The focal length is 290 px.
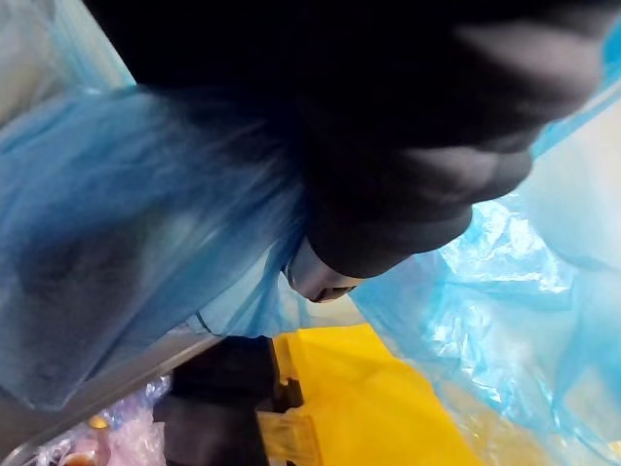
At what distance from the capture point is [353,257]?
8.1 cm

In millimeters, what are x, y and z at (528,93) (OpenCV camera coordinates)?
(38, -24, 51)

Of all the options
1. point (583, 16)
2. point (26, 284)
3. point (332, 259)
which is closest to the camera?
point (583, 16)

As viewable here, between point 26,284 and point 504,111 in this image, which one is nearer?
point 504,111

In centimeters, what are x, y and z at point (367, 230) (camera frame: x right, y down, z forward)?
(1.5, -0.1, 7.8)

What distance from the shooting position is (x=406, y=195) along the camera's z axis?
0.213 feet

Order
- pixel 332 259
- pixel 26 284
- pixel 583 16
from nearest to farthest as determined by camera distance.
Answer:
pixel 583 16
pixel 332 259
pixel 26 284

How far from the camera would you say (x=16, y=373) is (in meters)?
0.12

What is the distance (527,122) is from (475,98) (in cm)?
1.1

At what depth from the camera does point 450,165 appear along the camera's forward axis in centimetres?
5.8

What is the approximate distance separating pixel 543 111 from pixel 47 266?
0.18m

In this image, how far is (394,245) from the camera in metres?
0.08

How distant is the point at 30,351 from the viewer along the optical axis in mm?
134

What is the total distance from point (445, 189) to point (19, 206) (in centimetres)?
16.0

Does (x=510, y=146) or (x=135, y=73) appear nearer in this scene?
(x=510, y=146)

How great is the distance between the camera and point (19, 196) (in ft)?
0.41

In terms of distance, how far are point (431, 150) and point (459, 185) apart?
0.41 inches

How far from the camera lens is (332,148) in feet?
0.23

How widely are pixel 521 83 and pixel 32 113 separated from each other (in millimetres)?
198

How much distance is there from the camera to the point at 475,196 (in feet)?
0.21

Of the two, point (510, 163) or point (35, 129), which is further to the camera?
point (35, 129)

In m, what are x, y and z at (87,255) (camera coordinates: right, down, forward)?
(-0.110, 0.011, 0.146)
